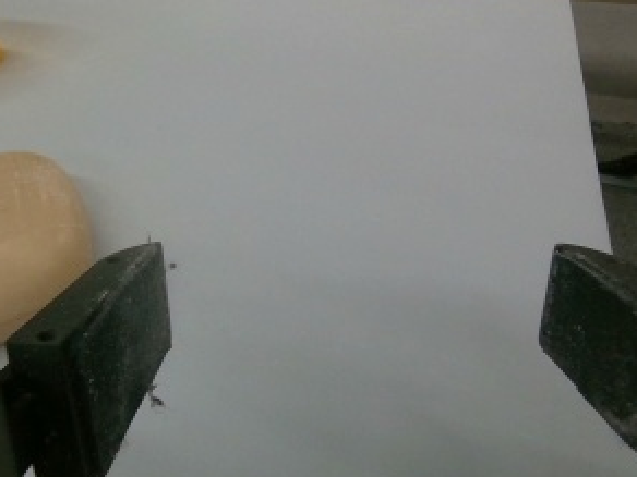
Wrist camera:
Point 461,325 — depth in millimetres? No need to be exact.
151
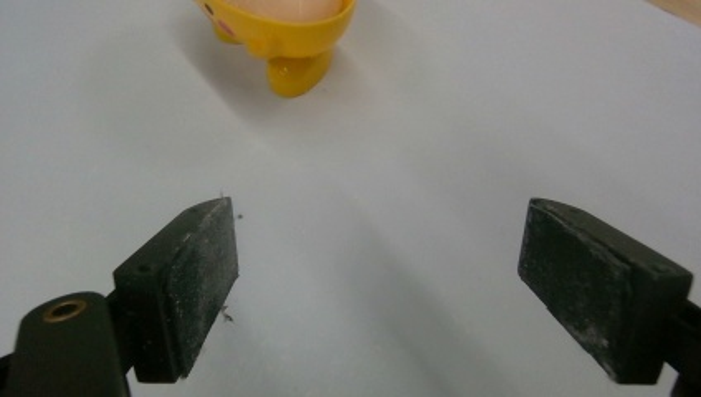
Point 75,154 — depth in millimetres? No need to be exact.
192
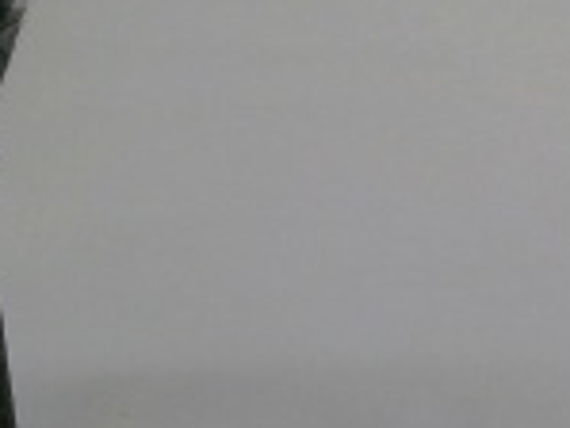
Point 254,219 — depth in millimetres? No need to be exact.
276
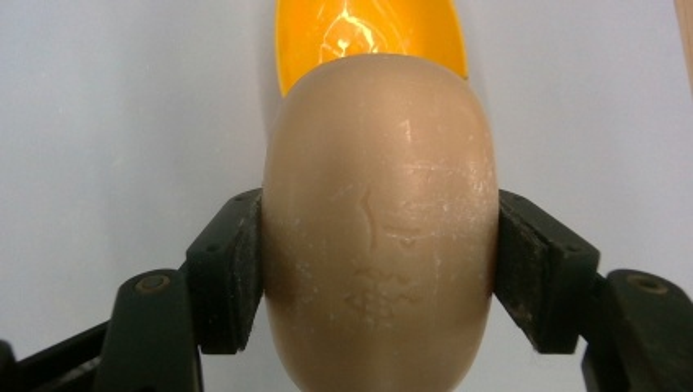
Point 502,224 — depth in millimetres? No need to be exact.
79
